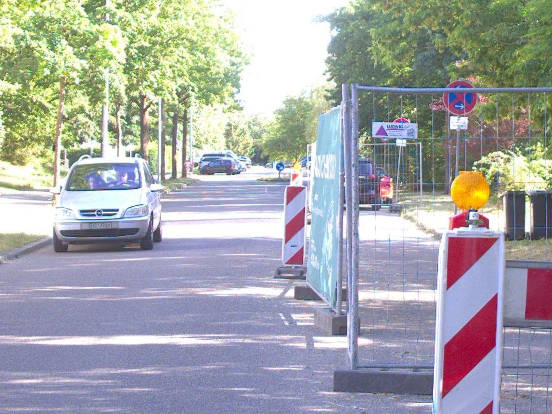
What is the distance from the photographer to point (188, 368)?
1166 centimetres

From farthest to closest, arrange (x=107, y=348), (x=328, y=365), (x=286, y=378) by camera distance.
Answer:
(x=107, y=348), (x=328, y=365), (x=286, y=378)

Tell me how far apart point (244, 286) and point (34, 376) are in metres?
7.74

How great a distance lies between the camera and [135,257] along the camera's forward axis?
81.8 ft

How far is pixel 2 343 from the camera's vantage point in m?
13.6

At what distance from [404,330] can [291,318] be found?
1.29 meters

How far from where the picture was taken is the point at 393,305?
16.9 m

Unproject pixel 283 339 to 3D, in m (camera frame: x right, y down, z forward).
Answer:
(0.07, 1.11, 13.59)

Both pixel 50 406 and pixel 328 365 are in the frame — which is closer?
pixel 50 406

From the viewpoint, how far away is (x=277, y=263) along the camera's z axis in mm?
23027

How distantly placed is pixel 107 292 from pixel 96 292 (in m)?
0.12

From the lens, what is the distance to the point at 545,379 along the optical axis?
37.7 ft

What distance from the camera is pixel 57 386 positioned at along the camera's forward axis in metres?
10.9

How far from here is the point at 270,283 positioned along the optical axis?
1951cm

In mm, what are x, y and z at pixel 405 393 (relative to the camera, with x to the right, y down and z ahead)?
(835, 1196, 10393)

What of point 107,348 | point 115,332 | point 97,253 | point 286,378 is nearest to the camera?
point 286,378

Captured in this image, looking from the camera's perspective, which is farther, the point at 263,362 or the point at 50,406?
the point at 263,362

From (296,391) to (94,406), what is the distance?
1353mm

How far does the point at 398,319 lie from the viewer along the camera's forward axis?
609 inches

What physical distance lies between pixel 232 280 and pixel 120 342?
6223 mm

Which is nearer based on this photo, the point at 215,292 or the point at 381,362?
the point at 381,362

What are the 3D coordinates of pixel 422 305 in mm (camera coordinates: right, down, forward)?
(1557, 1039, 17115)

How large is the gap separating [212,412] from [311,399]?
84cm
